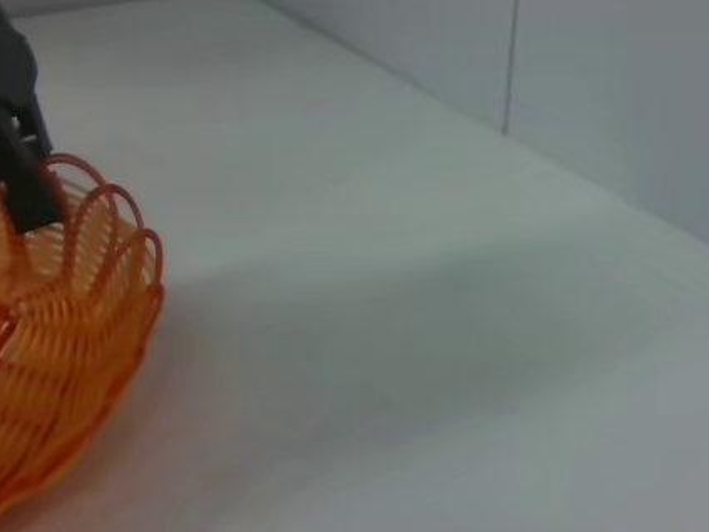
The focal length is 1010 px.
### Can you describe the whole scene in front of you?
An orange woven basket with a looped rim sits at the left edge of a plain, pale surface, with a dark gripper part reaching over it. Behind the surface is a light grey upright panel with a thin vertical seam. The rest of the surface is bare apart from a soft shadow.

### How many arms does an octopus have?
An octopus has eight arms.

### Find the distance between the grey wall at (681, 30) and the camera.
48.9 centimeters

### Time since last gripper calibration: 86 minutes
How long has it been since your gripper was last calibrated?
It has been 86 minutes since my gripper was last calibrated.

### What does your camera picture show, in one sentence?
It shows an orange woven basket partly in view on a pale, mostly empty surface, with a dark gripper part at its rim and a light grey panel behind.

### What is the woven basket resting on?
A pale, flat surface

